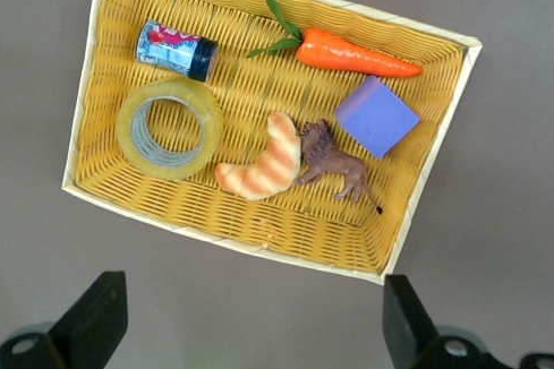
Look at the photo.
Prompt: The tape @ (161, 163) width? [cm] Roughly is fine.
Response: 11 centimetres.

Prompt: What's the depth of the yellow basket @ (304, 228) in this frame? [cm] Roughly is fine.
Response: 53 centimetres.

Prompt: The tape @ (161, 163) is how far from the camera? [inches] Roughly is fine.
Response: 19 inches.

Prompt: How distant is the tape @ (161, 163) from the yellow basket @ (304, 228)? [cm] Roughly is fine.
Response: 19 centimetres.

